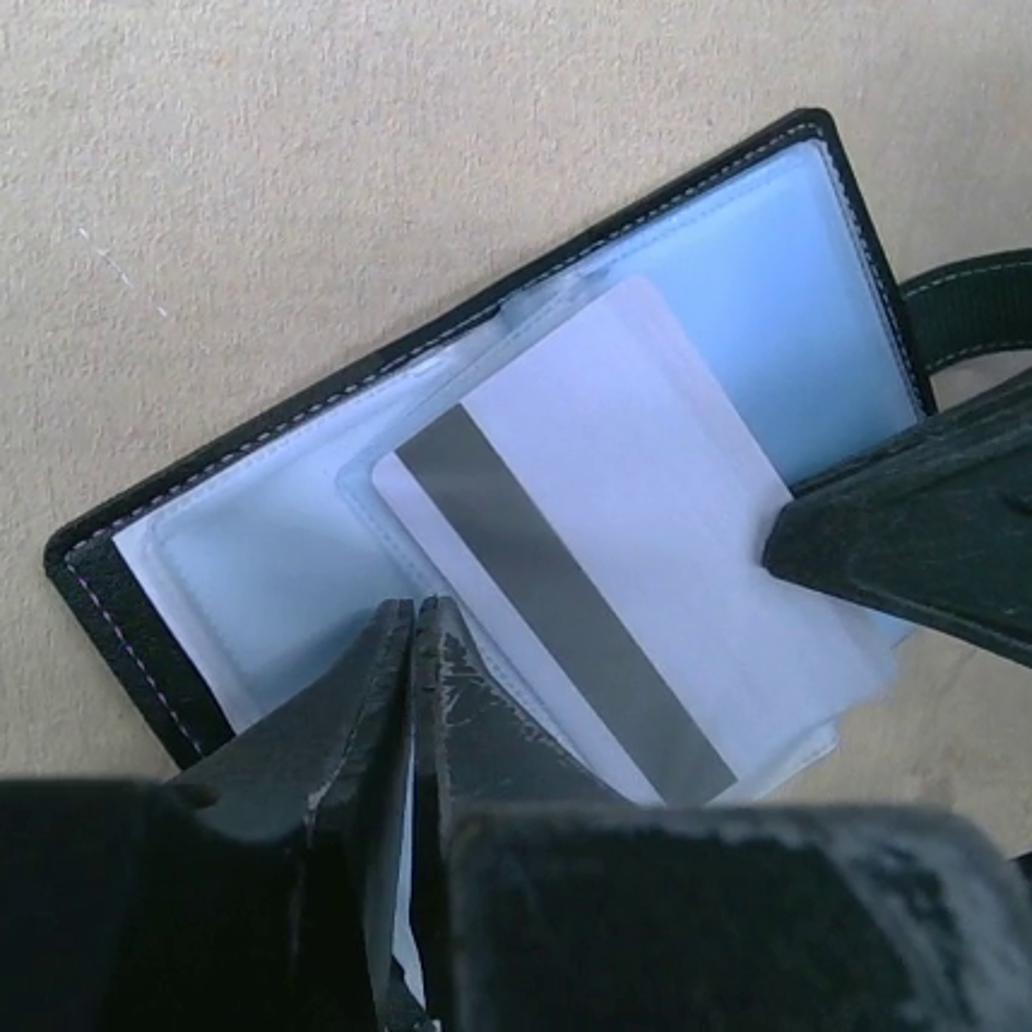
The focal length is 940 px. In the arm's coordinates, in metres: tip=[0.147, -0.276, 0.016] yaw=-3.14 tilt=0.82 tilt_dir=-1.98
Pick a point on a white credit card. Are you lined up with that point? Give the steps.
White credit card: at (592, 501)
Where the gripper would land if lowered vertically: (395, 608)
Offset right in the image: about 0.029 m
Offset up in the image: about 0.018 m
Image right, in the arm's axes = (cos(yaw), sin(yaw)) = (cos(-3.14), sin(-3.14)) = (-1.000, -0.002)
Image up, in the arm's axes = (-sin(yaw), cos(yaw)) = (0.002, -1.000)
Move = offset right * image right + offset up * image up = 0.029 * (-1.000, -0.002) + 0.018 * (0.002, -1.000) = (-0.029, -0.018) m
Target = tip + move = (0.147, -0.276) + (-0.029, -0.018) = (0.118, -0.294) m
Distance to move = sqrt((-0.029)^2 + (-0.018)^2) = 0.034 m
Lined up (within 0.02 m)? 0.034 >= 0.02, so no
